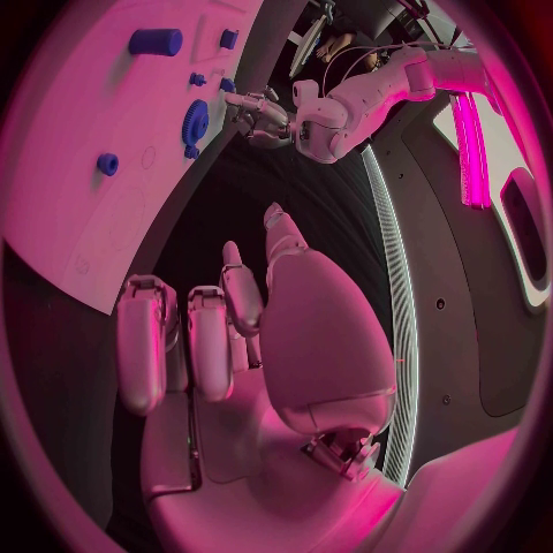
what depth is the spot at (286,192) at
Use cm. 87 centimetres.
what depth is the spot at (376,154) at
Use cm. 214 centimetres.
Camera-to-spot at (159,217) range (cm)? 22 centimetres.
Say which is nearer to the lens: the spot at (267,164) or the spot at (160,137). The spot at (160,137).
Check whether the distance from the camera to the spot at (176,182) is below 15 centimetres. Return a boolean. False
